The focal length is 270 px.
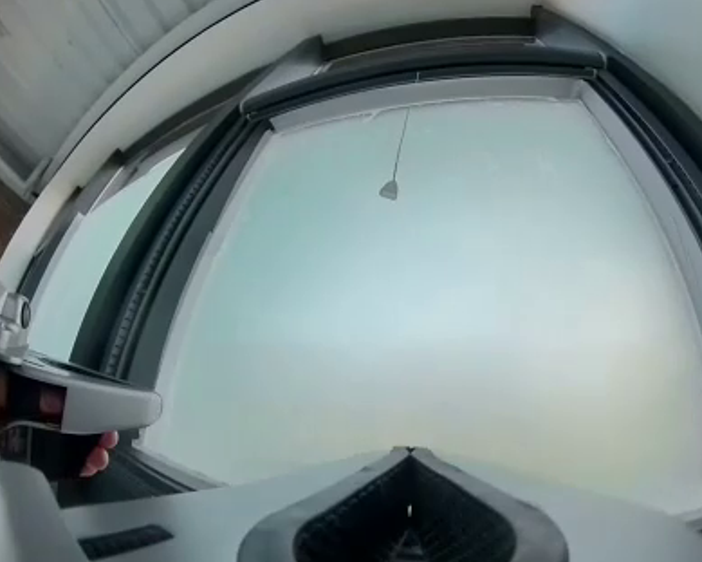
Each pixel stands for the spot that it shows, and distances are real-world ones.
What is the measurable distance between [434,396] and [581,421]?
0.147 meters

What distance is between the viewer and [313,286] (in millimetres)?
373

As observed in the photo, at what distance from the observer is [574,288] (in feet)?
0.787

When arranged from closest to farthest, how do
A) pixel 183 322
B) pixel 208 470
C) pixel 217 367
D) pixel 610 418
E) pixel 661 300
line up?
pixel 610 418, pixel 661 300, pixel 208 470, pixel 217 367, pixel 183 322

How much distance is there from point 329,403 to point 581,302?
0.300 meters

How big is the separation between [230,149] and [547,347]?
705 mm

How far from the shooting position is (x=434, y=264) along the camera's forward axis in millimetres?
323

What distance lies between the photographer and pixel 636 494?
0.111m

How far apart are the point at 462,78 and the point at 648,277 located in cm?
51.4

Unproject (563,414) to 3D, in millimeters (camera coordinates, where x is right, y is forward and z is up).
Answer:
(192, 182, -121)

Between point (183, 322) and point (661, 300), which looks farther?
point (183, 322)

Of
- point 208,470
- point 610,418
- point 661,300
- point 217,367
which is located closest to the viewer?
point 610,418

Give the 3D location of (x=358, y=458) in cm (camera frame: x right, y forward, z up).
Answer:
(0.1, 23.3, -17.0)

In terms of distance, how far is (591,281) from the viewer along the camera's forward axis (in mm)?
236

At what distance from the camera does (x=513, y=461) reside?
0.179 metres

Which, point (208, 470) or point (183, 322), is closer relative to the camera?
point (208, 470)

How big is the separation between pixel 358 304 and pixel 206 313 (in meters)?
0.262

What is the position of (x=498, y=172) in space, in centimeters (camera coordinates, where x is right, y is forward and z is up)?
(22.2, 37.4, 17.6)

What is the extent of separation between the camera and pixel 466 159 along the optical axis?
413mm

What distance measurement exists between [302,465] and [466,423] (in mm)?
173

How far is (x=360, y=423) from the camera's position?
0.827ft

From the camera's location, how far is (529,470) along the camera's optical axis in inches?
6.65

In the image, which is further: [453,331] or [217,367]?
[217,367]
